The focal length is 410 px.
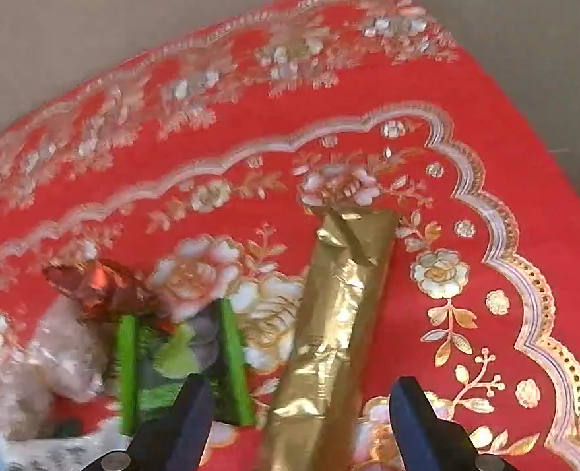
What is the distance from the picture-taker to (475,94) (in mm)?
260

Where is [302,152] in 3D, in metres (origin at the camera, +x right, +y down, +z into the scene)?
(0.008, -0.056, 0.266)

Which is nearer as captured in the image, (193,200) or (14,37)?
(193,200)

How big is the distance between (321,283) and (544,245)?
11.7 centimetres

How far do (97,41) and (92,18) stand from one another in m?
0.036

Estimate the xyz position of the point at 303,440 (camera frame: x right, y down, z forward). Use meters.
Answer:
(0.005, 0.074, 0.134)

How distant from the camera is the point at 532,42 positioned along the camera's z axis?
50.6 cm

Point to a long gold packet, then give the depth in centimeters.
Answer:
(325, 386), 14.4 centimeters

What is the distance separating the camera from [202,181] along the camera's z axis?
0.277m

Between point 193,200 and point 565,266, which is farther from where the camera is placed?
point 193,200

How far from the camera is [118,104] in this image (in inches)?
16.23

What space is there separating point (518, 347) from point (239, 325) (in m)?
0.134

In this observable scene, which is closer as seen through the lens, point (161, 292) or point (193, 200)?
point (161, 292)

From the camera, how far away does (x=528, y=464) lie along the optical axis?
0.121 meters

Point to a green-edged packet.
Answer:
(180,366)

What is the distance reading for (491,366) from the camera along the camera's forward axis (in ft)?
0.495

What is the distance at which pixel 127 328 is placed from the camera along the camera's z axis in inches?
7.57

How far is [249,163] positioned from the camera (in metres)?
0.274

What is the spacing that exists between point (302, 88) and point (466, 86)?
5.05 inches
